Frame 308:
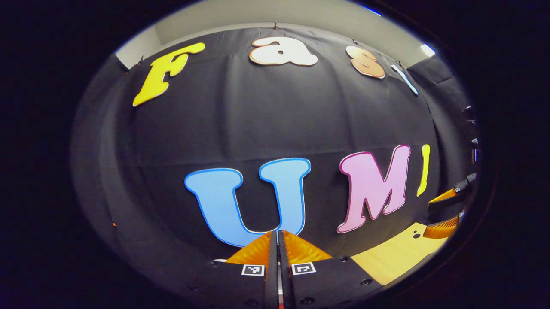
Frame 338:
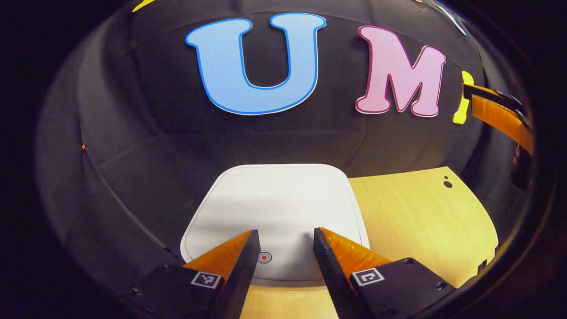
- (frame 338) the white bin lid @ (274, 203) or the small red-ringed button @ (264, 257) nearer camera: the small red-ringed button
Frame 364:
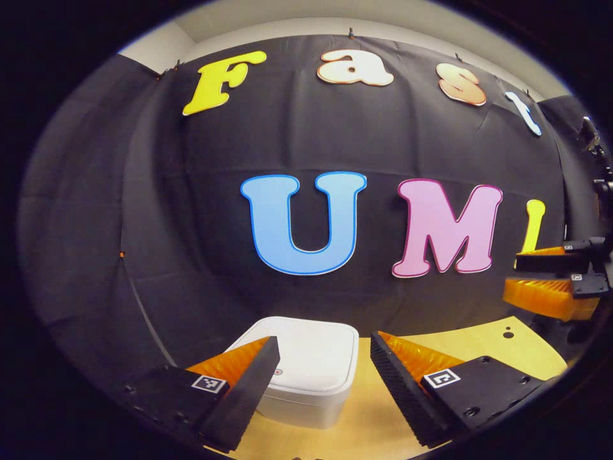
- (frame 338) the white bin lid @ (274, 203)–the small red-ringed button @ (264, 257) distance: 7.8cm
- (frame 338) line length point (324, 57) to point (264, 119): 25.0cm
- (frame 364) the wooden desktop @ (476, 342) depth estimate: 45.3cm
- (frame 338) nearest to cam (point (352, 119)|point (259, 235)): point (259, 235)
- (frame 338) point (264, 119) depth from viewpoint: 45.5cm
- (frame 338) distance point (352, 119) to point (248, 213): 42.6cm
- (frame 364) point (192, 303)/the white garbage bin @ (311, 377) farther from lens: point (192, 303)
